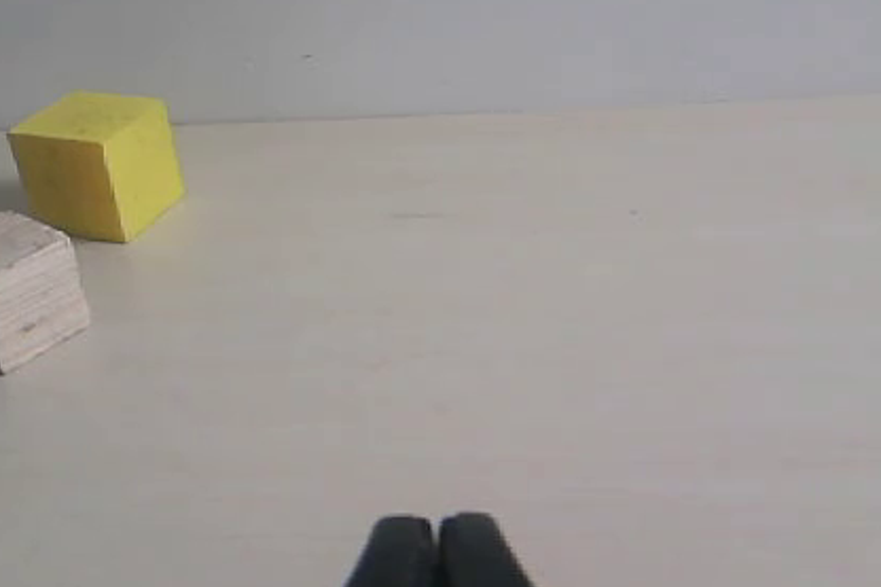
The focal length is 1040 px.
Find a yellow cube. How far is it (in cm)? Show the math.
Location: (98, 164)
Edges: (25, 185), (173, 148)
Size in pixels = sqrt((173 - 25)^2 + (185 - 148)^2) = 153 px
Real size ≈ 8.1 cm
Depth = focal length * real size / size in pixels = 1040 * 8.1 / 153 = 55.1 cm
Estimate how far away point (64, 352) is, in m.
0.48
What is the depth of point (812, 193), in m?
0.57
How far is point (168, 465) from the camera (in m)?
0.42
